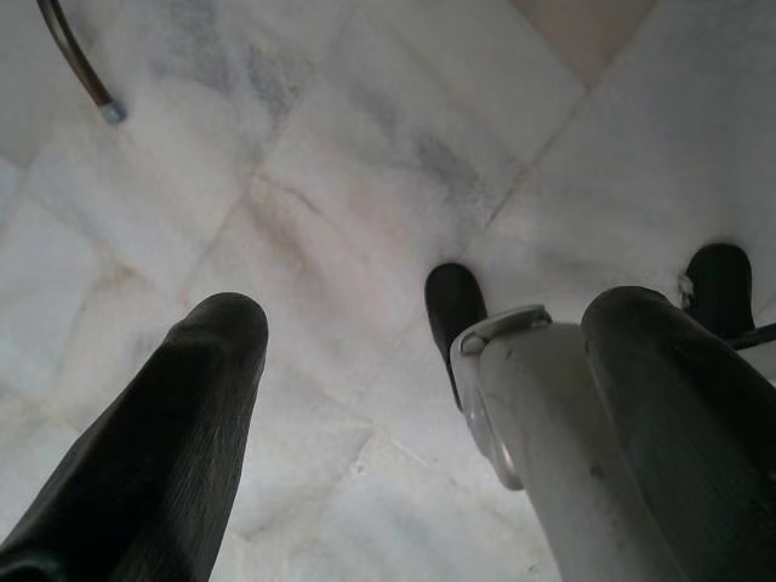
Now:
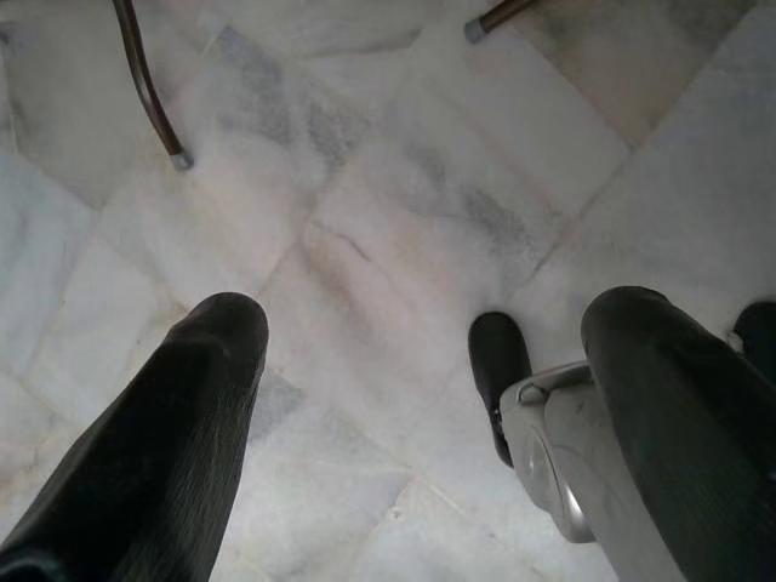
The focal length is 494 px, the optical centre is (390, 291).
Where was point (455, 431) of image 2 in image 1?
[414, 384]
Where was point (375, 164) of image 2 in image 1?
[321, 111]
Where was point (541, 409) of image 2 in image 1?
[477, 358]
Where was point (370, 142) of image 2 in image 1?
[315, 87]
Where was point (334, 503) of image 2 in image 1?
[296, 461]
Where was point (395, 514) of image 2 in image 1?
[358, 468]
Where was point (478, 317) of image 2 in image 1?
[434, 269]
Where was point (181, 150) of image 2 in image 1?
[110, 101]
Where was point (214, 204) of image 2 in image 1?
[151, 159]
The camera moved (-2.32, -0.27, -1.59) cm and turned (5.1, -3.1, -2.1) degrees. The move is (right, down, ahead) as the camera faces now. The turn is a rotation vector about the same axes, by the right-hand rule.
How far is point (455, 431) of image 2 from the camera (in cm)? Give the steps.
Same point in image 1: (414, 384)
Lens distortion: small
Without the rotation = (414, 384) rotated by (-5.1, 3.1, 2.1) degrees = (437, 432)
Disparity in x = 437 - 455 = -18 px
Pixels from centre = 437 - 390 = 47 px
Depth = (focal length · move right - pixels from centre · move ahead) / disparity = (494 · (-2.32) - 47 · (-1.59)) / (-18) = (-1146.08 - (-74.73)) / (-18) = -1071.35 / (-18) = 59.5 cm
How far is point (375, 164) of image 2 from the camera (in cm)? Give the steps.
Same point in image 1: (321, 111)
Lens distortion: small
Without the rotation = (321, 111) rotated by (-5.1, 3.1, 2.1) degrees = (355, 158)
Disparity in x = 355 - 375 = -20 px
Pixels from centre = 355 - 390 = -35 px
Depth = (focal length · move right - pixels from centre · move ahead) / disparity = (494 · (-2.32) - (-35) · (-1.59)) / (-20) = (-1146.08 - 55.65) / (-20) = -1201.73 / (-20) = 60.1 cm
